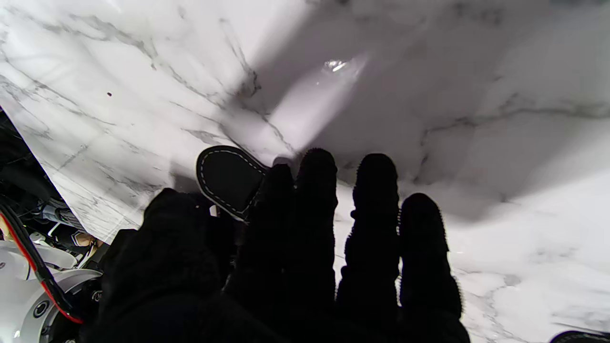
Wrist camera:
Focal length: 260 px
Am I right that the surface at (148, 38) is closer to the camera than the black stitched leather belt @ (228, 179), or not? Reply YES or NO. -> YES
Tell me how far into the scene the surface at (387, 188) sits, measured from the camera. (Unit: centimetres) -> about 9.6 cm
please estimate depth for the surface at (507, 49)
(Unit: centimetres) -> about 6.9 cm
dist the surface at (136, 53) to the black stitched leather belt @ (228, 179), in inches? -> about 3.1 in
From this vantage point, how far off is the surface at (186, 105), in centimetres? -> about 13.8 cm
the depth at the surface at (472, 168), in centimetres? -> about 10.1 cm
